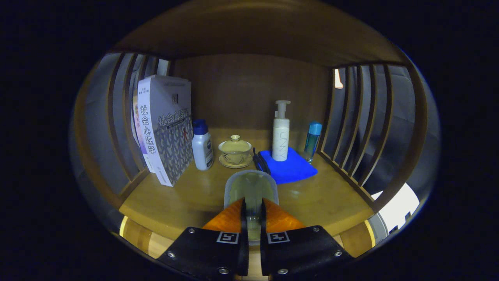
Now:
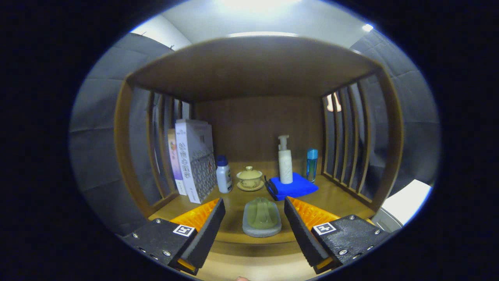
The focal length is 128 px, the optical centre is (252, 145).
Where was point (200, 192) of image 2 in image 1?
[171, 171]
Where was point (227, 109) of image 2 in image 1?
[215, 64]
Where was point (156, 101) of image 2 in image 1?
[125, 60]
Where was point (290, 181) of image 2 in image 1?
[284, 158]
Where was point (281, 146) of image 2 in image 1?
[278, 113]
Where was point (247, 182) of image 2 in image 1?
[231, 157]
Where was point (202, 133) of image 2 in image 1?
[176, 91]
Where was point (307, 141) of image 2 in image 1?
[308, 113]
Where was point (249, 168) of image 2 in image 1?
[235, 137]
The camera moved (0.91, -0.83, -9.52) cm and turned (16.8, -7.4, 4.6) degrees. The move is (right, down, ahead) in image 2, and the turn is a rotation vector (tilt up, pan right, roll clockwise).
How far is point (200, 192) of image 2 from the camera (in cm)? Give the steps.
Match in image 1: (171, 171)
Lens distortion: too large to triangulate
Estimated depth ≈ 31.3 cm
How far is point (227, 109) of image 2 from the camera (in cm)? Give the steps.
Match in image 1: (215, 64)
Lens distortion: too large to triangulate
Estimated depth ≈ 46.8 cm
